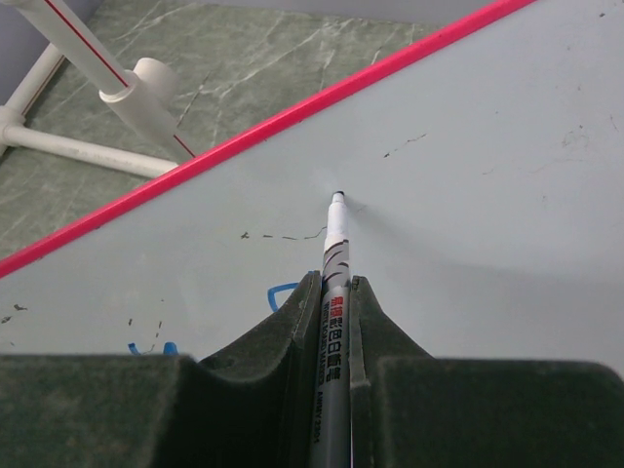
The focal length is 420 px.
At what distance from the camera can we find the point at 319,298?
0.123 meters

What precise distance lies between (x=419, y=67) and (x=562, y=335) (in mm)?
184

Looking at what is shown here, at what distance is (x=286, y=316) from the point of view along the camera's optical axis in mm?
104

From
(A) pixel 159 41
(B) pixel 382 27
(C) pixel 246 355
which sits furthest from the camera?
(A) pixel 159 41

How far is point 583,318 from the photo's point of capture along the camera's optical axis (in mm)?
232

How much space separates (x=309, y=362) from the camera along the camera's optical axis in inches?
3.74

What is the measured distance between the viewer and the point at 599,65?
0.158 meters

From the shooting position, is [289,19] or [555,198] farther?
[289,19]

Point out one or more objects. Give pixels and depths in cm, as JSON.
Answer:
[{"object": "grey marker", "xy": [334, 264], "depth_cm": 14.4}, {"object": "blue strokes", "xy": [272, 292], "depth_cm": 21.1}]

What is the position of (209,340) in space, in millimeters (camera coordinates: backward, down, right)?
(-225, 55, -53)

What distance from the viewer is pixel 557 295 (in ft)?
0.726

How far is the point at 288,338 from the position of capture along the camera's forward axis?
0.089 m

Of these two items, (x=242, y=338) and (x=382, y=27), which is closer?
(x=242, y=338)

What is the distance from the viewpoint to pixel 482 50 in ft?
0.504

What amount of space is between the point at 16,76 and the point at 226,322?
26.59 inches

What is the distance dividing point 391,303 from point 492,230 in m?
0.063

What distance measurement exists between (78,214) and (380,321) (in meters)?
0.553

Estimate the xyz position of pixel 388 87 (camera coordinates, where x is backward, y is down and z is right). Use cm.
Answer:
(-16.0, -5.6, 3.0)
